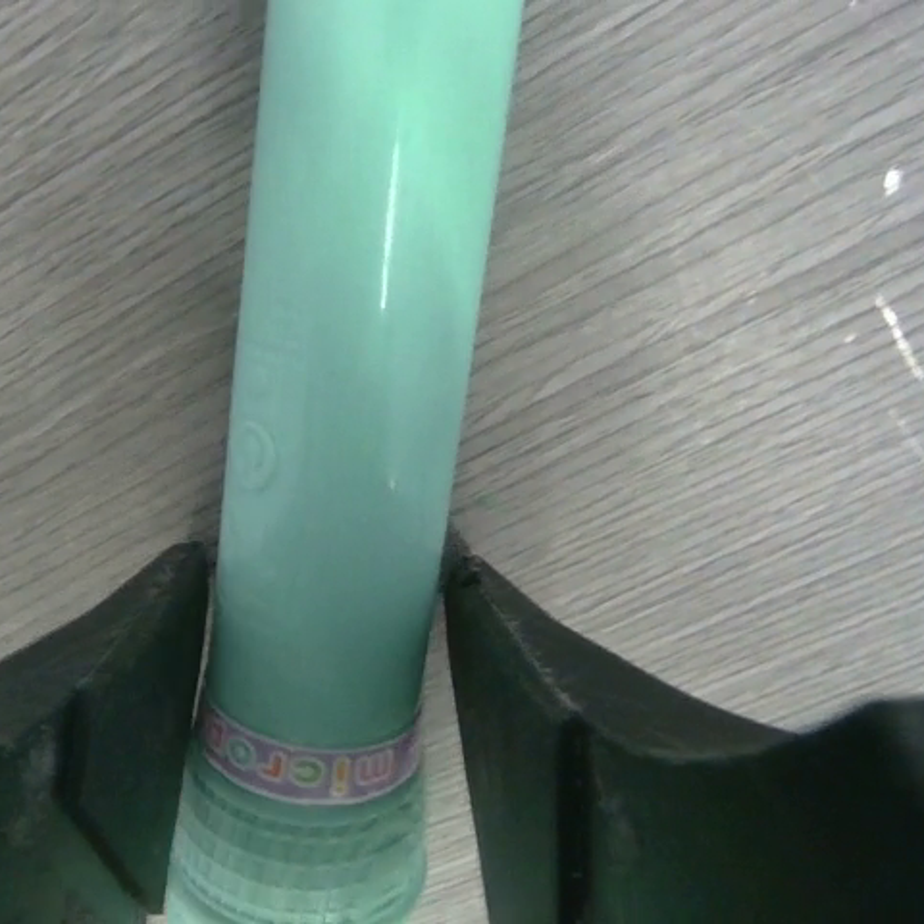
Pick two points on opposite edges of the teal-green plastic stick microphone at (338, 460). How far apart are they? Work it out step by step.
Physical span ≈ 3.4 cm
Edge pixels: (228, 448), (454, 474)
Span in pixels = √((454 − 228)² + (474 − 448)²) = 227 px
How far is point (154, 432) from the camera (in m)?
0.144
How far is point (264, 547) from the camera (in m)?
0.122
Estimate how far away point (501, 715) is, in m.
0.093
